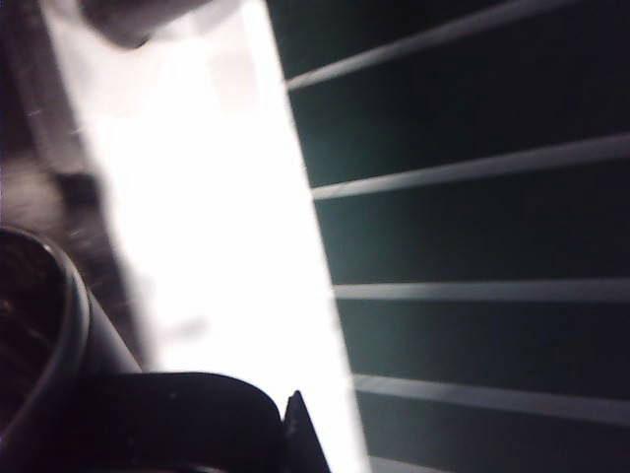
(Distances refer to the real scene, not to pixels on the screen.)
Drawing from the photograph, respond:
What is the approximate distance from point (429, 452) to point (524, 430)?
77mm

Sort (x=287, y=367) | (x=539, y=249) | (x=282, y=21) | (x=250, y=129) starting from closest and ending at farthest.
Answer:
1. (x=539, y=249)
2. (x=282, y=21)
3. (x=250, y=129)
4. (x=287, y=367)

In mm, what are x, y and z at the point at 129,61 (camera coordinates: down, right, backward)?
(-107, -118, -279)

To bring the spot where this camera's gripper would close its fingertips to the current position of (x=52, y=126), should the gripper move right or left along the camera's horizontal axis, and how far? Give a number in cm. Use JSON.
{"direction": "left", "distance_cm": 13.0}

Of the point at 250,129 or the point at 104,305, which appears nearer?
the point at 104,305

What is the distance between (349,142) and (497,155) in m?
0.10

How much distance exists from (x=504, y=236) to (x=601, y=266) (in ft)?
0.17

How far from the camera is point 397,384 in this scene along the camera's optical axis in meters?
0.34

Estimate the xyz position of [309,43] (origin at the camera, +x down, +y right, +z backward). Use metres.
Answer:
(-0.127, -0.007, -0.298)

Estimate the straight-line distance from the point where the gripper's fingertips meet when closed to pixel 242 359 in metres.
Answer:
0.26

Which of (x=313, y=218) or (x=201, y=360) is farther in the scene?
(x=313, y=218)

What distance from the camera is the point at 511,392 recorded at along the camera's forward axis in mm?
297

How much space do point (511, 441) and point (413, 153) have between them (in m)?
0.21

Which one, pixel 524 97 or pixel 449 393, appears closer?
pixel 524 97

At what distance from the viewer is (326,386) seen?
0.37m

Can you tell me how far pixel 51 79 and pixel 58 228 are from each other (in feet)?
0.25

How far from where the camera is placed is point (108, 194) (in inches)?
10.28

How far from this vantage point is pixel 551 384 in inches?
11.13

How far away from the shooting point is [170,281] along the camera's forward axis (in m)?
0.29

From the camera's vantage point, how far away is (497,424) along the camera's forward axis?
309mm

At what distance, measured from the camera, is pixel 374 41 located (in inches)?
10.84

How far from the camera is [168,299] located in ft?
0.96

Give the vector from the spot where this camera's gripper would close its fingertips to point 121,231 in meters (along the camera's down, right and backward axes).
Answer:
(-0.040, -0.109, -0.171)

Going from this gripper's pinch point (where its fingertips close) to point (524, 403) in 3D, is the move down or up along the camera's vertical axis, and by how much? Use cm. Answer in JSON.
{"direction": "down", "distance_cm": 7.3}

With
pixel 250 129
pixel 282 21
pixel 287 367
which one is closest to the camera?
pixel 282 21

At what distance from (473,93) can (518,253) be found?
98mm

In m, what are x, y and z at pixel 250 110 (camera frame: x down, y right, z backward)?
(-0.089, -0.050, -0.322)
